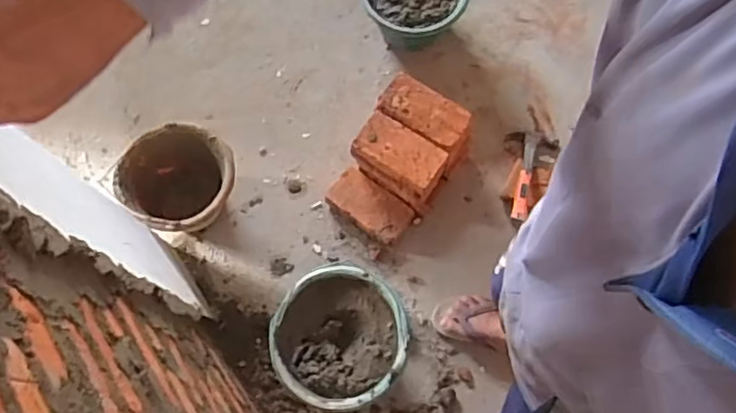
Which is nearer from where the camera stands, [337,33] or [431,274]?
[431,274]

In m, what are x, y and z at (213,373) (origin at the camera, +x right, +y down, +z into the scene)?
(-0.293, 0.316, 1.191)

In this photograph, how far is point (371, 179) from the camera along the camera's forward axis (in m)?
1.445

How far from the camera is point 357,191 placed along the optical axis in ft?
4.735

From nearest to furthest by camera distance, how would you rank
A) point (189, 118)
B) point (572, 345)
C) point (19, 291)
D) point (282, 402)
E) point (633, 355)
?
point (633, 355), point (572, 345), point (19, 291), point (282, 402), point (189, 118)

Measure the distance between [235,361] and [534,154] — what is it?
2.698 ft

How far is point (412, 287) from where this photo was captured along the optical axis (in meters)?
1.424

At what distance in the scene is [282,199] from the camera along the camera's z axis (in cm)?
150.6

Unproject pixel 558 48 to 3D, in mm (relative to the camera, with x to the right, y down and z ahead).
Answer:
(464, -386, 1534)

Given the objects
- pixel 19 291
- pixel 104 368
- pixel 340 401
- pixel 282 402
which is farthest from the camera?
pixel 282 402

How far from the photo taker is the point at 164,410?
786 millimetres

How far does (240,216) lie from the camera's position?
58.87 inches

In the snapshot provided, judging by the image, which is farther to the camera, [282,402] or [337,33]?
[337,33]

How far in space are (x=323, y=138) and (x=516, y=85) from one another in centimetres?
51.0

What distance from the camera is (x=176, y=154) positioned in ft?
4.547

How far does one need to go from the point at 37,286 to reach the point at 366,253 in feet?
2.804

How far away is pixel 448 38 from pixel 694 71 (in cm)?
141.1

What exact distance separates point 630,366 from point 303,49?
1.417 metres

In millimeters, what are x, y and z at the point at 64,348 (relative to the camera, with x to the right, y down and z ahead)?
(-304, 142, 629)

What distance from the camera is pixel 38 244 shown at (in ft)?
2.371

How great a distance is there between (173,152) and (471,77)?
751mm

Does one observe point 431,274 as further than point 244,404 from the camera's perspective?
Yes

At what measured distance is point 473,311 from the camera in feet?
4.454
